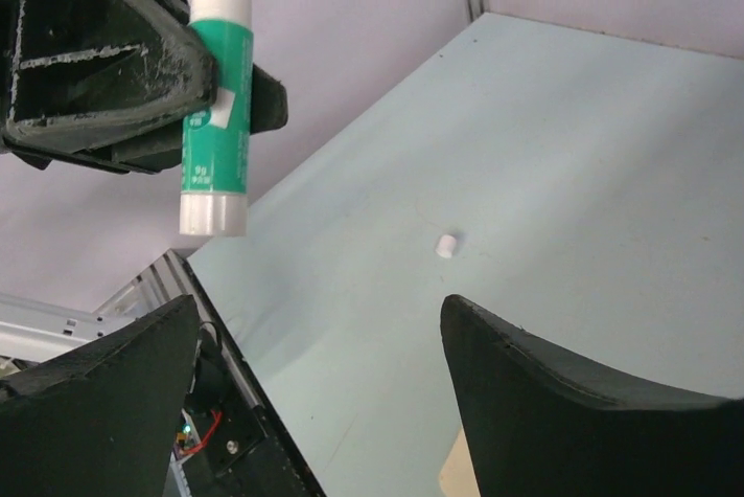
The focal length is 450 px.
Q: How far forward must the end effector still travel before its fingertips come level with the green glue stick? Round it. Tell me briefly.
A: Estimated 2 centimetres.
Q: Which direction, left or right, aligns the end effector with the green glue stick? Tell me briefly.
A: My answer: left.
Q: Do we move right or left to line up with the white cap @ (212, 211)? Tell me briefly.
A: That's left.
Q: From the camera, how far is the white cap @ (212, 211)? Round it. Tell me briefly.
A: The white cap @ (212, 211) sits about 12 centimetres away.
